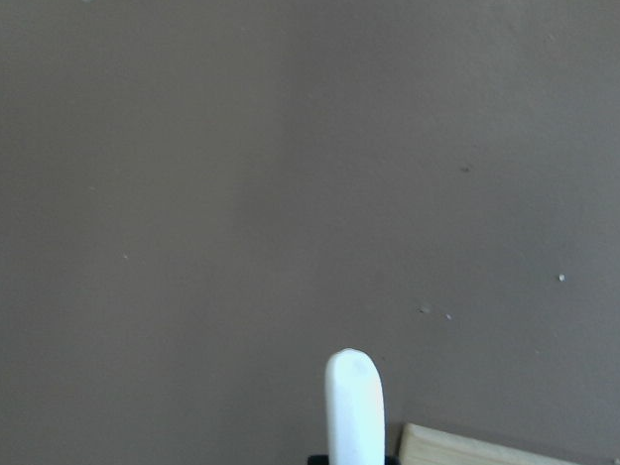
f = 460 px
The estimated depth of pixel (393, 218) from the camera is 0.298 m.
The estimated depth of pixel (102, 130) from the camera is 0.333 m.
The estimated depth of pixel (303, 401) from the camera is 0.296 m.
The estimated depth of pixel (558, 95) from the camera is 0.289 m.
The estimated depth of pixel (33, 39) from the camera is 0.347 m.
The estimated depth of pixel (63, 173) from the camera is 0.334 m.
